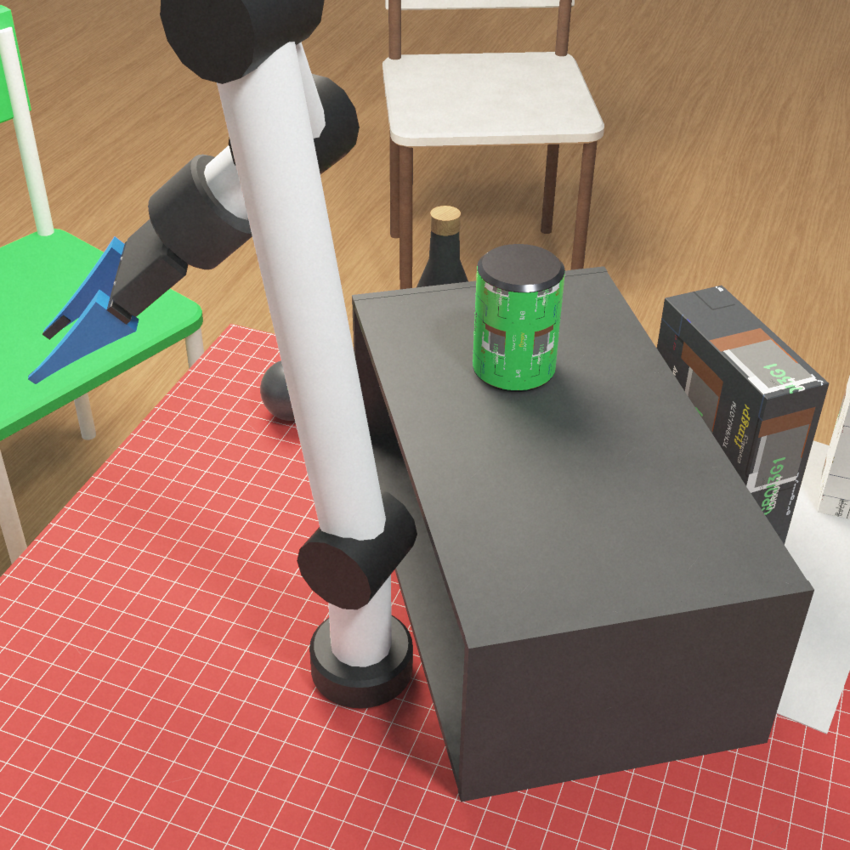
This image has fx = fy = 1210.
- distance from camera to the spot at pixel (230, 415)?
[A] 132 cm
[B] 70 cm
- A
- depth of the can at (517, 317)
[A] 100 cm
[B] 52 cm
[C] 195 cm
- A
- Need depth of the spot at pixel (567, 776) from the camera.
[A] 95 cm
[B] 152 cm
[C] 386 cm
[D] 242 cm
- A
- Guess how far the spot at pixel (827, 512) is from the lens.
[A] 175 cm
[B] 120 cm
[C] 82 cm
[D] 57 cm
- B
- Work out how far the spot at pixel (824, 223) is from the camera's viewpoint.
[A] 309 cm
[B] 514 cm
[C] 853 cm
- A
